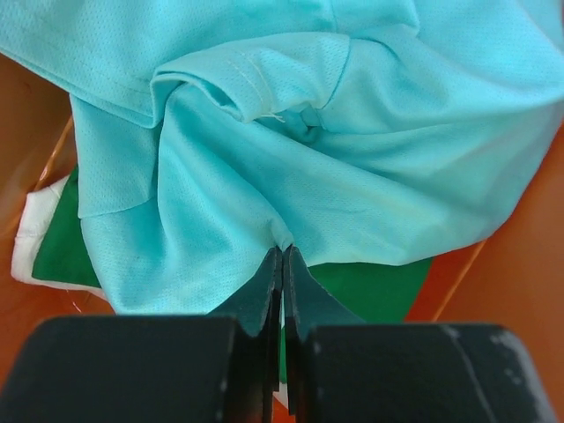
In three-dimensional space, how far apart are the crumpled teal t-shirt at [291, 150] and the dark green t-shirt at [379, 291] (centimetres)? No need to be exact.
About 10 centimetres apart.
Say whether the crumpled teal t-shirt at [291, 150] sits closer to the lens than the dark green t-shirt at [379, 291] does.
yep
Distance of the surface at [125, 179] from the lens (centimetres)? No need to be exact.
I'd estimate 15 centimetres.
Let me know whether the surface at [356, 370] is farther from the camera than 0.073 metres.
nope
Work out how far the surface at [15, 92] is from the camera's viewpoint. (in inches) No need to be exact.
About 6 inches.
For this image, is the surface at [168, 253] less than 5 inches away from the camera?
nope
